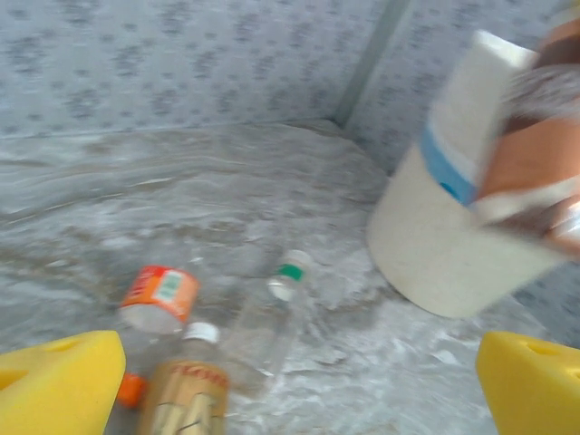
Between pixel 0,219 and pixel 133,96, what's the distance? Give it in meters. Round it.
0.25m

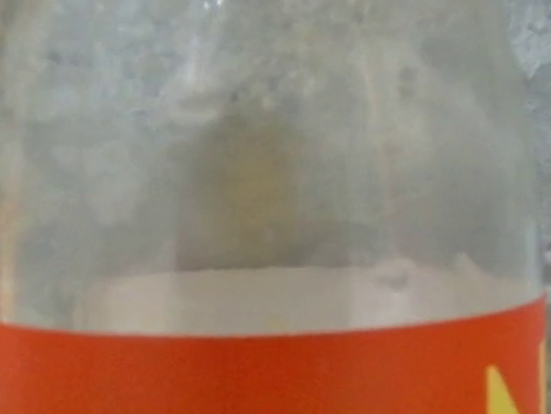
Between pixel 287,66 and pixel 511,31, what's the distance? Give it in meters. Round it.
0.03m

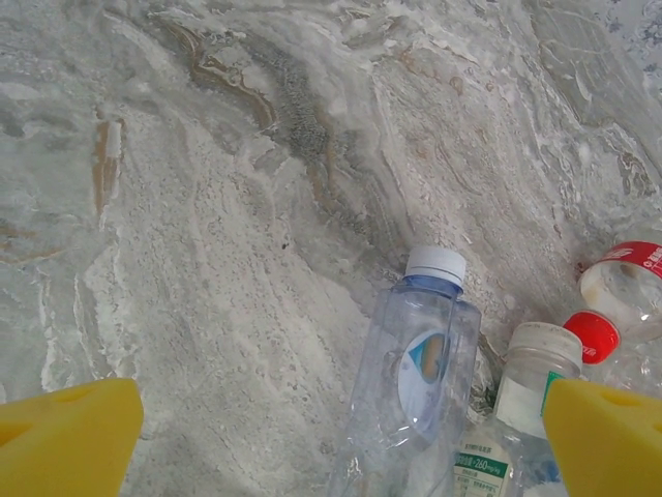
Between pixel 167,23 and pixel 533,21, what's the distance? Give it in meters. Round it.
0.32m

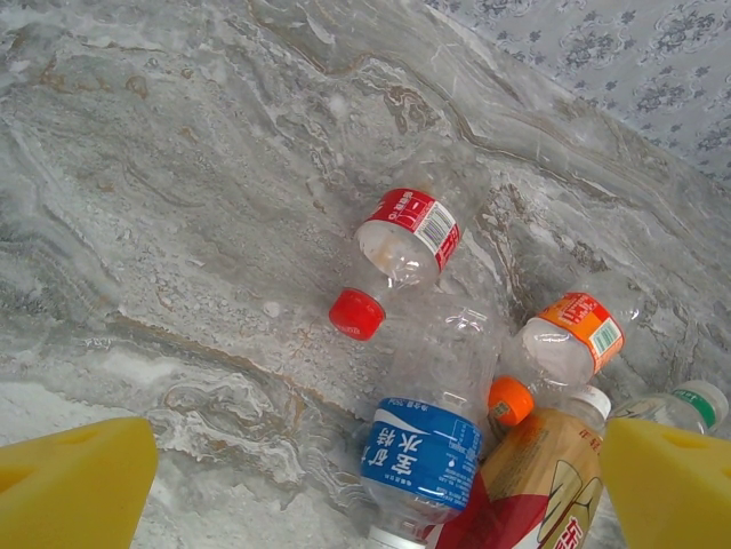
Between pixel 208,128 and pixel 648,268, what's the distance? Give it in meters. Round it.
0.45m

